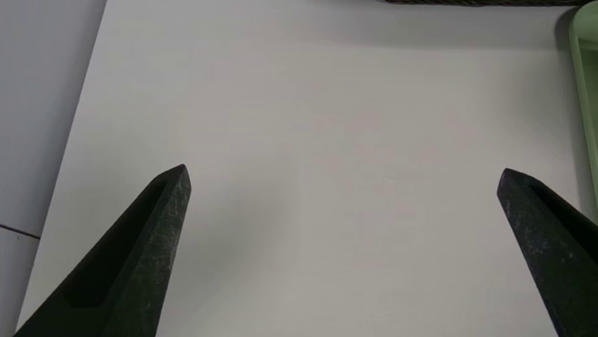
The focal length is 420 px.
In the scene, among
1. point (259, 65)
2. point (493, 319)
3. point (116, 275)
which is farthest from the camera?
point (259, 65)

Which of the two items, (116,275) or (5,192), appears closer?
(116,275)

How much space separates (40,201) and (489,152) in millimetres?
368

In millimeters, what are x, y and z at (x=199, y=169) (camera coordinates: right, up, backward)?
(-81, -1, -343)

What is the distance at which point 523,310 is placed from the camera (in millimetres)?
286

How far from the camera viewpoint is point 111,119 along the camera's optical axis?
1.203ft

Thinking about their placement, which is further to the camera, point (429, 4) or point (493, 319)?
point (429, 4)

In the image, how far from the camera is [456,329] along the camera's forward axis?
0.931 feet

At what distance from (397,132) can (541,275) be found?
0.836 feet

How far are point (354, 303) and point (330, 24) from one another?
0.821ft

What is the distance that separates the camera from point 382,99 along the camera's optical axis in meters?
0.359

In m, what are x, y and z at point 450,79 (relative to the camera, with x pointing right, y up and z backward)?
(0.132, 0.077, -0.363)

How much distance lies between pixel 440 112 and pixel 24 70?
32.9cm

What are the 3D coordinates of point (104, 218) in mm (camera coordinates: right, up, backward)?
(-154, -40, -332)

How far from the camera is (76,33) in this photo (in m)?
0.387

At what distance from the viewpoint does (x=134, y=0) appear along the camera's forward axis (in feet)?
1.366

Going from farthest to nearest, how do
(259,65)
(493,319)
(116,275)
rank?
1. (259,65)
2. (493,319)
3. (116,275)

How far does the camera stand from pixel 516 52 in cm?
37.0

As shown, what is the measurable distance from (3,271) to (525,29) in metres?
0.475

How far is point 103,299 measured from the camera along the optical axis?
0.077m

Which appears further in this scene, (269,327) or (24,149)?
(24,149)

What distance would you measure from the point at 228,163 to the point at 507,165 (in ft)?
0.741

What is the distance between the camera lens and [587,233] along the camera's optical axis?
0.089 m
